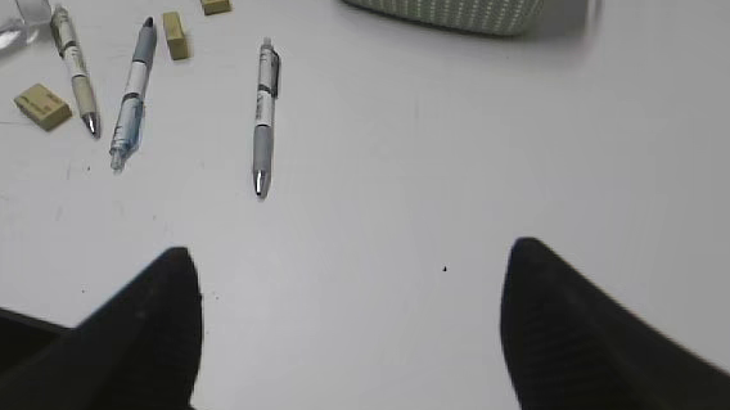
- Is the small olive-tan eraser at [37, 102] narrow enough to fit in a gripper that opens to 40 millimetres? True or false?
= true
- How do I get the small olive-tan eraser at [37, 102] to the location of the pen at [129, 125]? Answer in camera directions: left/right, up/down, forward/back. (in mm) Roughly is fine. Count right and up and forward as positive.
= (62, -16, -1)
